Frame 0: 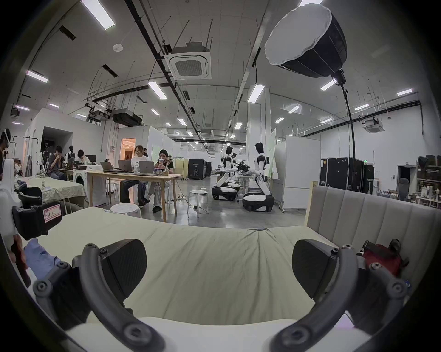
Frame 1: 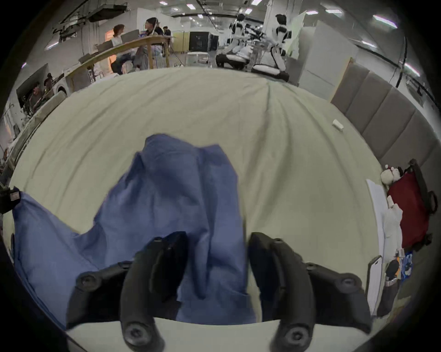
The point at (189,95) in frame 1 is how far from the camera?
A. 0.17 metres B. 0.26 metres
B.
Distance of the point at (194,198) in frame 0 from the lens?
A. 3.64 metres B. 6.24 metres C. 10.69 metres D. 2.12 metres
A.
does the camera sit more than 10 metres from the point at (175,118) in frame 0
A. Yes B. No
B.
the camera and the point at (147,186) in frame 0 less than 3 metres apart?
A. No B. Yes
B.
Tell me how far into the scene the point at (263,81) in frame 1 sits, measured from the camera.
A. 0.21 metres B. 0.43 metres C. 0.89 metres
B.
